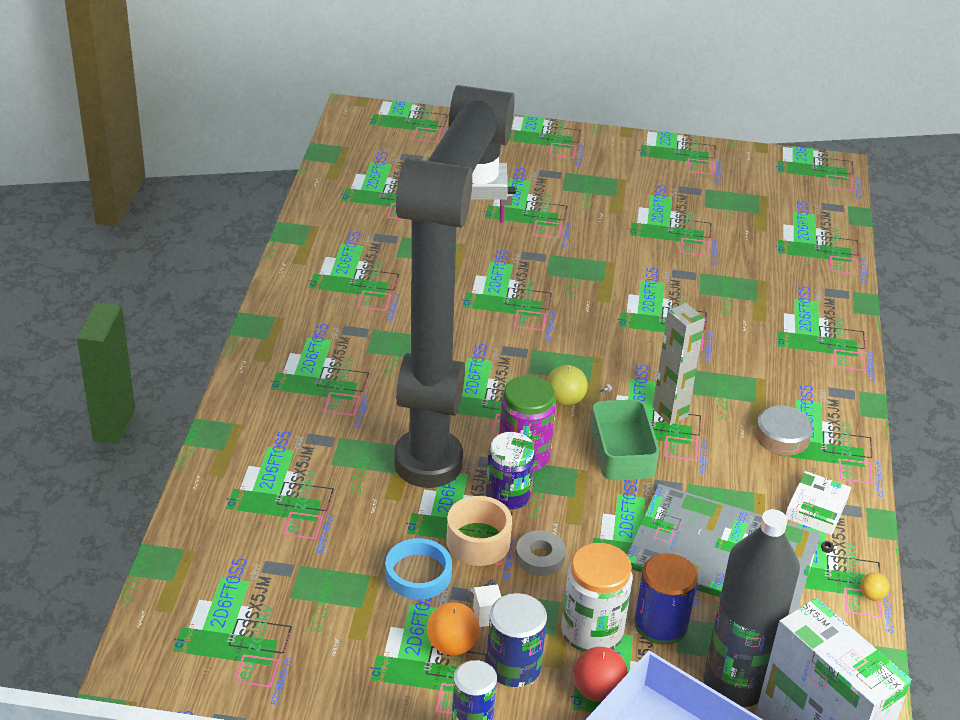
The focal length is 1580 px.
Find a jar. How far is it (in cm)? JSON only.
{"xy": [510, 469], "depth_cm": 227.4}
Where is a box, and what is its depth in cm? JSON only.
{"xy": [678, 363], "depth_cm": 241.0}
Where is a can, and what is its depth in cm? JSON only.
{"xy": [516, 639], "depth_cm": 201.6}
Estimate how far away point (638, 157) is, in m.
3.07
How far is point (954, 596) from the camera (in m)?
3.34
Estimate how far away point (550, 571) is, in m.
2.23
